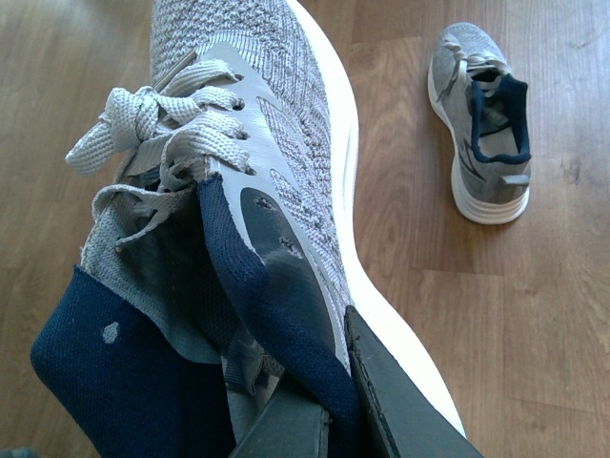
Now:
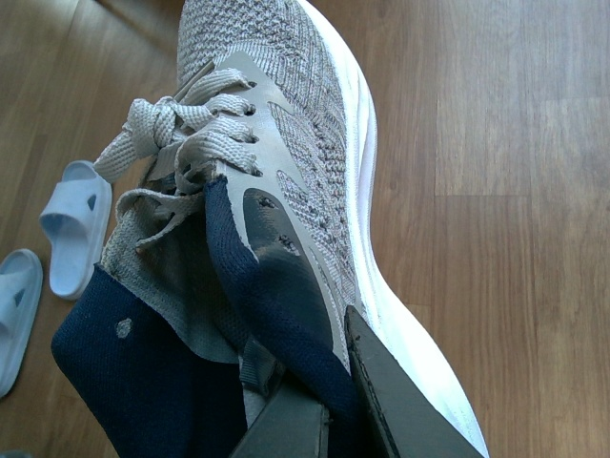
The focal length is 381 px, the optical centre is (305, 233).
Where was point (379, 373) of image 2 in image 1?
on the gripper
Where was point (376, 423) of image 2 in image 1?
on the gripper
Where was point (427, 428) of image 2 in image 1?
on the gripper
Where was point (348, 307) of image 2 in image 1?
on the gripper
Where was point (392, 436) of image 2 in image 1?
on the gripper
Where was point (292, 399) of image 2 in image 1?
on the gripper
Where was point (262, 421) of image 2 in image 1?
on the gripper
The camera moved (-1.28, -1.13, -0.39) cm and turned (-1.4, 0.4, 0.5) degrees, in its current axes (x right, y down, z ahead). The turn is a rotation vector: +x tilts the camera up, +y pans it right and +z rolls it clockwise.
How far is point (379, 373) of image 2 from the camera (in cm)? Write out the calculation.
In image 1: it moves with the camera, so can't triangulate
Estimated depth ≈ 7.1 cm
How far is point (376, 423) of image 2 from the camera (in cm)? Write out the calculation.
In image 1: it moves with the camera, so can't triangulate
Estimated depth ≈ 6.5 cm
